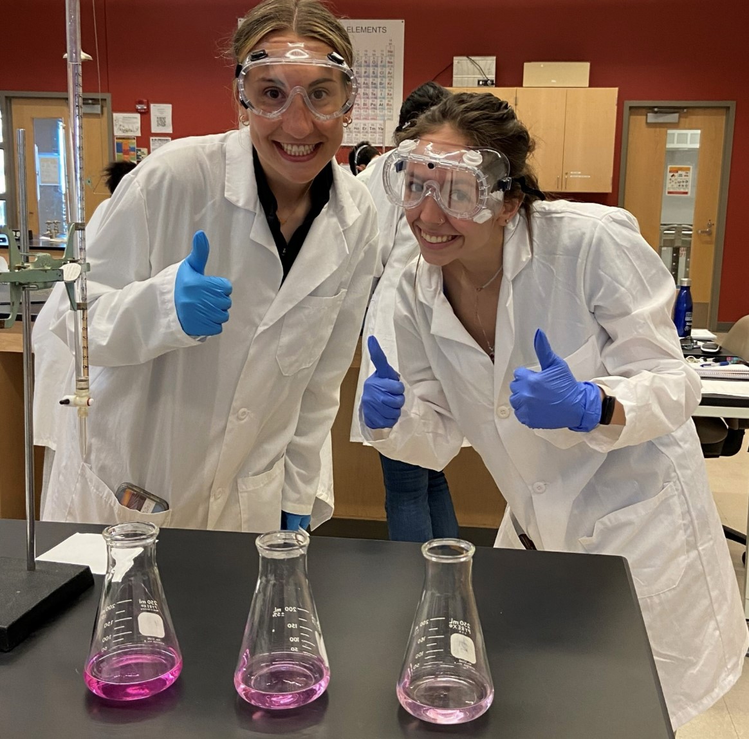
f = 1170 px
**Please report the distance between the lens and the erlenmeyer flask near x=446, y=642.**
95 centimeters

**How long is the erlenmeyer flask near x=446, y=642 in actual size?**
15 centimeters

